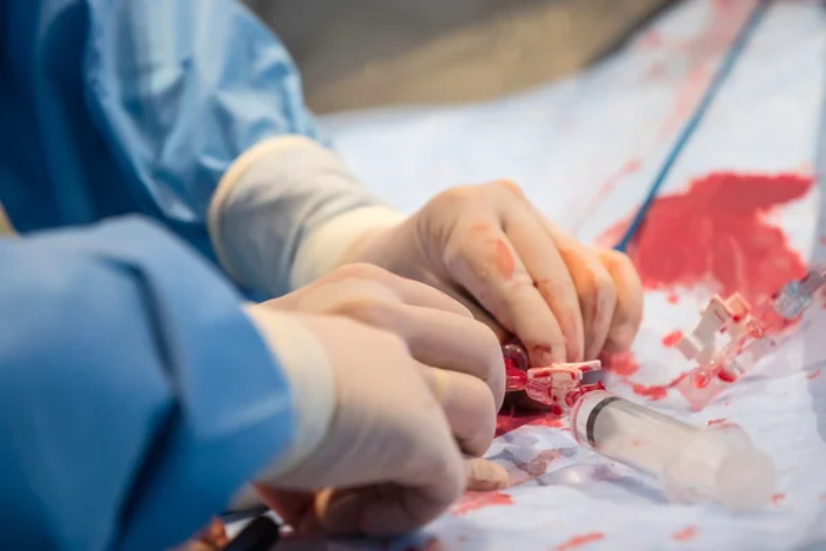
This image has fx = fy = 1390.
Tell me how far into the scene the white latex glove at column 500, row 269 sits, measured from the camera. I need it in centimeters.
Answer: 65.2 centimeters.
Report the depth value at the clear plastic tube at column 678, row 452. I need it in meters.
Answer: 0.553 meters.
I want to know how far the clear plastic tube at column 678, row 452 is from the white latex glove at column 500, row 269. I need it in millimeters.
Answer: 139 millimeters.
